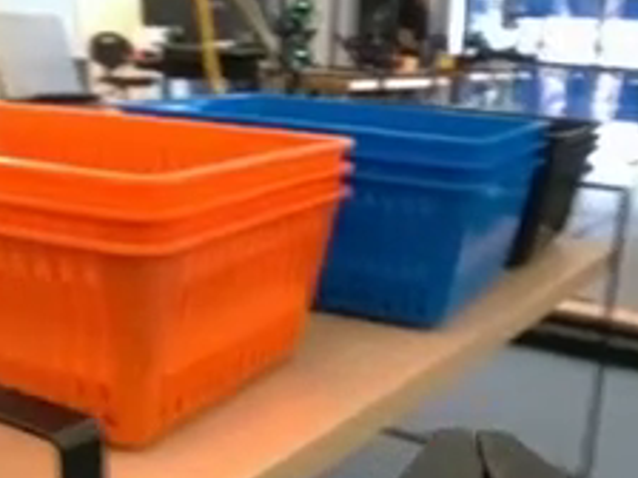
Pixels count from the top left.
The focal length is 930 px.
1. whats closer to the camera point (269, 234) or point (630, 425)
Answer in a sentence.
Point (269, 234) is closest.
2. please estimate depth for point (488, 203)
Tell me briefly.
Roughly 34.0 centimeters from the viewpoint.
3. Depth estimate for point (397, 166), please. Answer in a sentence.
That's 32.3 centimeters.
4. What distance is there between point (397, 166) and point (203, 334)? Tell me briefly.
Roughly 11.0 centimeters.
